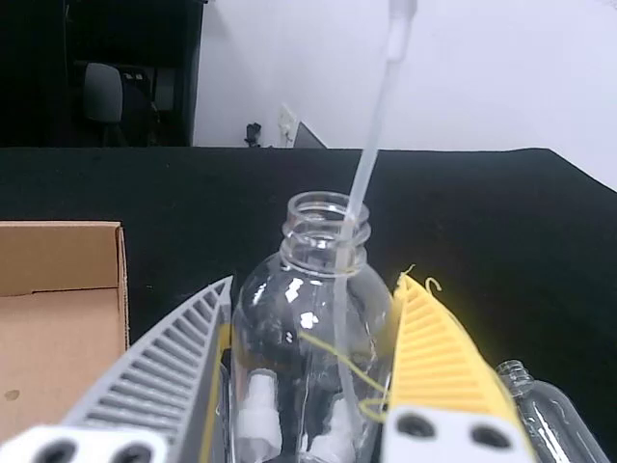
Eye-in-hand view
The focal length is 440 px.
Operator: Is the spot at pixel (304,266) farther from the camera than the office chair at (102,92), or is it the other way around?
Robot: the office chair at (102,92)
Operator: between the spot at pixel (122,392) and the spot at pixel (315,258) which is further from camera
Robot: the spot at pixel (315,258)
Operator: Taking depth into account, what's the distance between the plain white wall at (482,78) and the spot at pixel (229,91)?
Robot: 100.7 centimeters
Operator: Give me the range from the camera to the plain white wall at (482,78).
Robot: 87.7 centimeters
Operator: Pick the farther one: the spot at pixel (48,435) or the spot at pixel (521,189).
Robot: the spot at pixel (521,189)
